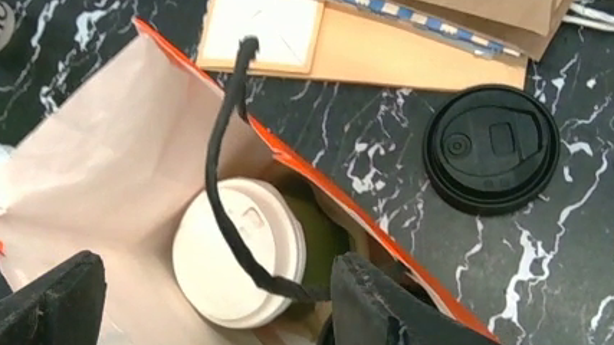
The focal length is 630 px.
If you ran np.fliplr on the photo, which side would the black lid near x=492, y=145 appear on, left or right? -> Left.
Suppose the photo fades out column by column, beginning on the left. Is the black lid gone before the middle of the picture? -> No.
